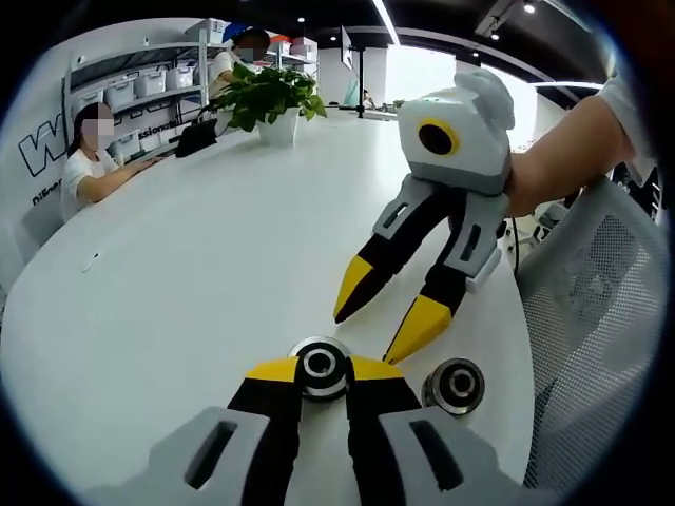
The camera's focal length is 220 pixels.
<question>Guess how far point <296, 164> is from the lens.</question>
<answer>Approximately 0.474 meters.</answer>
<question>What is the depth value of point <451, 183>?</question>
<answer>Looks like 0.139 meters.</answer>
<question>How much is the distance from point <361, 128> to point <390, 125>?</question>
<answer>Approximately 0.374 meters.</answer>
<question>What distance separates point <390, 125> from the camera?</question>
<answer>Somewhere near 1.263 meters.</answer>
<question>Tell me if point <309, 327> is beyond 0.2 meters from the camera.</question>
<answer>Nope</answer>
<question>Quick check: how far is point <296, 164> from point <194, 388>?</question>
<answer>roughly 0.469 meters</answer>
<question>Could you work out the distance between point <156, 167> and point <451, 183>?</question>
<answer>1.000 meters</answer>
<question>What's the camera's distance to point <194, 388>?</question>
<answer>Depth: 0.116 meters.</answer>
